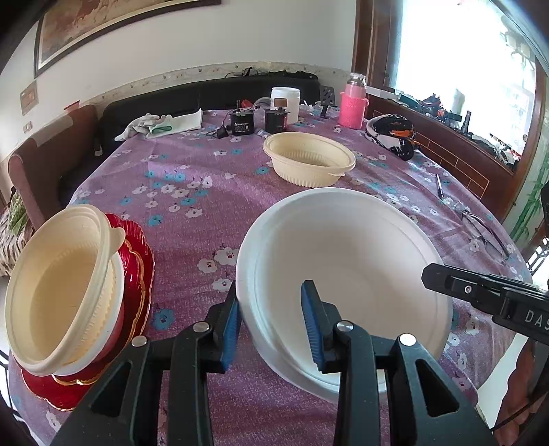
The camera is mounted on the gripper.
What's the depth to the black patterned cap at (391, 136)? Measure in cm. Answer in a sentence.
In camera coordinates, the black patterned cap at (391, 136) has a depth of 46.1 cm.
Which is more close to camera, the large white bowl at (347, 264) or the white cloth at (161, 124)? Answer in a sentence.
Comparing how far the large white bowl at (347, 264) and the white cloth at (161, 124) are from the camera, the nearer is the large white bowl.
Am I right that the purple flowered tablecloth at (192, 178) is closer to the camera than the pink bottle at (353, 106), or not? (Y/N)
Y
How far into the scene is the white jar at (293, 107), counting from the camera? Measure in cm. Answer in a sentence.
Looking through the camera, the white jar at (293, 107) is about 53.2 cm away.
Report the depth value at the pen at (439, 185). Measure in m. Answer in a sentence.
The pen at (439, 185) has a depth from the camera of 0.358 m.
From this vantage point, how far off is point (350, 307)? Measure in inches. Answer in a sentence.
Seen from the camera, point (350, 307) lies at a depth of 6.1 in.
